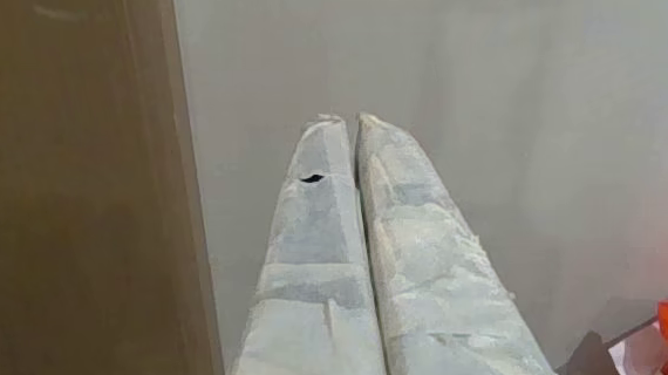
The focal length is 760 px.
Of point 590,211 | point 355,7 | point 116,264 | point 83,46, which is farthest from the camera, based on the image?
point 590,211

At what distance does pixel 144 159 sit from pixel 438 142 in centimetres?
31.2

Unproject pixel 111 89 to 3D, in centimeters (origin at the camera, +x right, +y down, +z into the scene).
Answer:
(-13.1, -5.7, 44.1)

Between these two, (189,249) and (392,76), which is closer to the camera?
(189,249)

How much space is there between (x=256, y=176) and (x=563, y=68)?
0.286 m

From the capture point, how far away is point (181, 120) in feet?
1.665

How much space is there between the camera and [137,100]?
448 millimetres

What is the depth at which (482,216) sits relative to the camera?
76.9 centimetres

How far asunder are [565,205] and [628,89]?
137 millimetres

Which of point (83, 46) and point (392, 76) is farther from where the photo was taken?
point (392, 76)

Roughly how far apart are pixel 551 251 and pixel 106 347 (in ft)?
1.536

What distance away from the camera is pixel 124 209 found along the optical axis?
50.0cm

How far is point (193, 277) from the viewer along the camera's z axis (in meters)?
0.570

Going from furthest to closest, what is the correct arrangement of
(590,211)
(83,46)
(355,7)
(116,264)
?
1. (590,211)
2. (355,7)
3. (116,264)
4. (83,46)

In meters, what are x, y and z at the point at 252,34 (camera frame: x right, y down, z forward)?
(-0.066, -0.123, 0.610)

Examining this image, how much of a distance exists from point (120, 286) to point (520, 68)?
1.242ft

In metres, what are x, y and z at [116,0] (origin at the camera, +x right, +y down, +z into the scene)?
(-0.119, -0.102, 0.407)

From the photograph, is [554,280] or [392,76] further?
[554,280]

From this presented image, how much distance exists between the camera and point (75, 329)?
56.9 centimetres

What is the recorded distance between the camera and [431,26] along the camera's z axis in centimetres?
62.5

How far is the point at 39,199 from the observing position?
19.15 inches

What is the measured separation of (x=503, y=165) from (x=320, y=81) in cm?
20.4

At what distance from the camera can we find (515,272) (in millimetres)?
828
